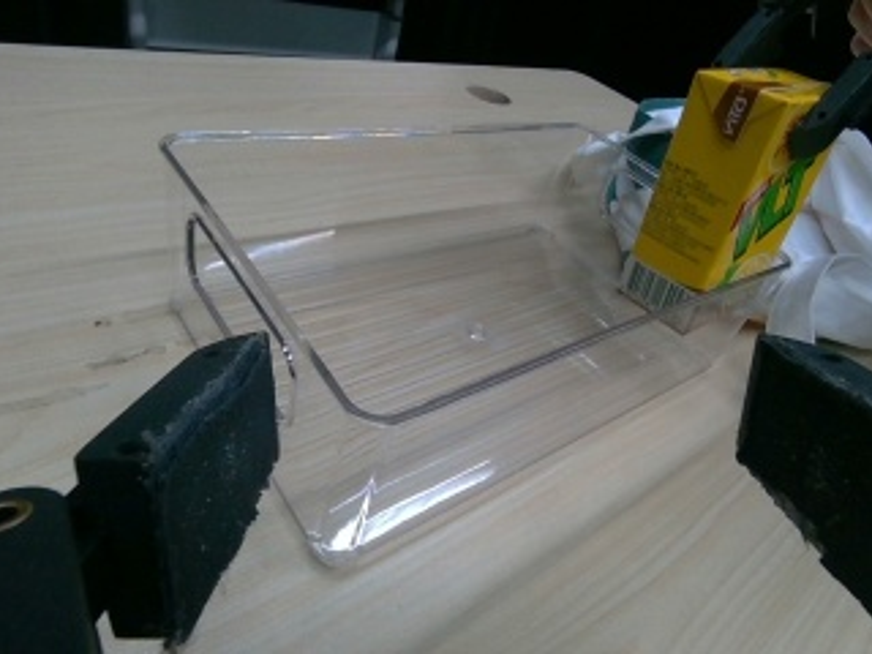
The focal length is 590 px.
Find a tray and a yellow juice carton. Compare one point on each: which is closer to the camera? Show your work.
Tray: pixel (404, 246), depth ≈ 35.9 cm
Yellow juice carton: pixel (731, 186), depth ≈ 23.7 cm
Depths: 23.7 < 35.9
Closer to the camera: yellow juice carton
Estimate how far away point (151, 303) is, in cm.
26.7
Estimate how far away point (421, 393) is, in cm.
27.1
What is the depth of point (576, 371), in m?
0.219
